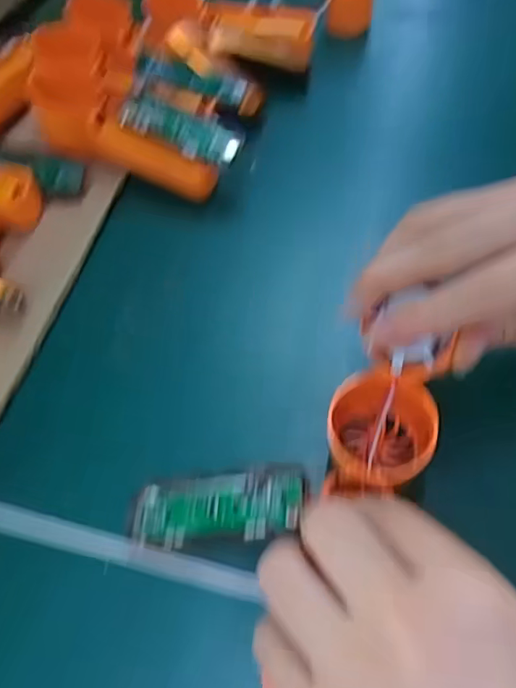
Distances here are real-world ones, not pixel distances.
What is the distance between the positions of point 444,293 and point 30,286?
0.778 ft

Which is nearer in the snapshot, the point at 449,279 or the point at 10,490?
the point at 449,279

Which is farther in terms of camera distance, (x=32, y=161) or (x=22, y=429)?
(x=32, y=161)

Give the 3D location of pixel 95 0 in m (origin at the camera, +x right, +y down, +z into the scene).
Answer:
(-0.113, -0.241, 0.357)

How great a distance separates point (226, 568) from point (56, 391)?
0.512 feet

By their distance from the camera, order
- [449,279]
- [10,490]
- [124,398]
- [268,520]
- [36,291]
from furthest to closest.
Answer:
[124,398]
[36,291]
[10,490]
[268,520]
[449,279]

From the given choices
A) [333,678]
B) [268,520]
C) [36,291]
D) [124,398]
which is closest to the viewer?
[333,678]

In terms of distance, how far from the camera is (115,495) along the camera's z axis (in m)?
0.314

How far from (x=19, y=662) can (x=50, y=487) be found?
0.466 m

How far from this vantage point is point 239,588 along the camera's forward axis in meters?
0.221

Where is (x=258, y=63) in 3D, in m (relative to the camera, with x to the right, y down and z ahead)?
(0.000, -0.208, 0.375)

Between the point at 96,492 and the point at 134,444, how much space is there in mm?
40

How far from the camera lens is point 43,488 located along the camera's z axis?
28.7 cm

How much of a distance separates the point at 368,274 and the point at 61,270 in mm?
197

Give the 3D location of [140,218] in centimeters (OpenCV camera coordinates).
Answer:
(-7.6, -8.2, 33.3)

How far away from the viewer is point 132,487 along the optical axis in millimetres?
322

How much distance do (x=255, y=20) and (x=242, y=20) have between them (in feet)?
0.038

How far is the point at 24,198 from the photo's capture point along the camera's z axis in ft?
1.032

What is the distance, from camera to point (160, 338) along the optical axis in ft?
1.175

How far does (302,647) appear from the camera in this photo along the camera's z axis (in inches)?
5.53

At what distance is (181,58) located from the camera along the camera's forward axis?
349 mm

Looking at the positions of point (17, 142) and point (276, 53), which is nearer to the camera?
point (17, 142)

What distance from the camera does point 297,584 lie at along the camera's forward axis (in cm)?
14.7
